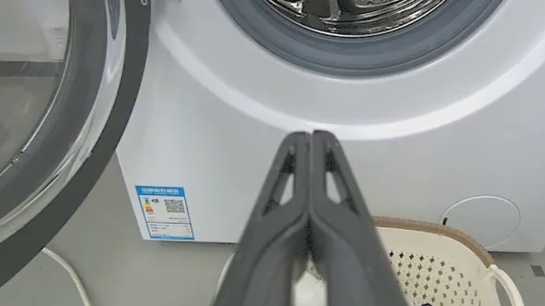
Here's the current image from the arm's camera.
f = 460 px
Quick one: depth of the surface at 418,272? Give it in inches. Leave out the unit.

22.9

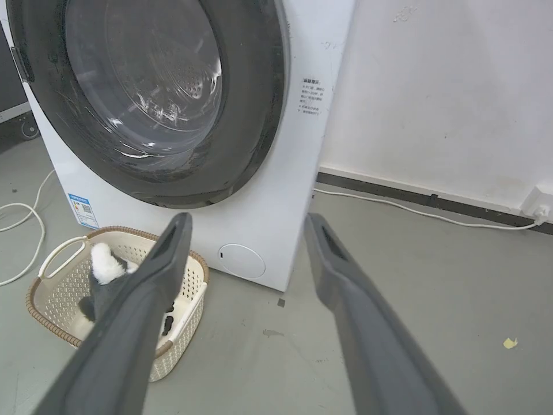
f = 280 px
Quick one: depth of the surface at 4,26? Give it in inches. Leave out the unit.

17.1

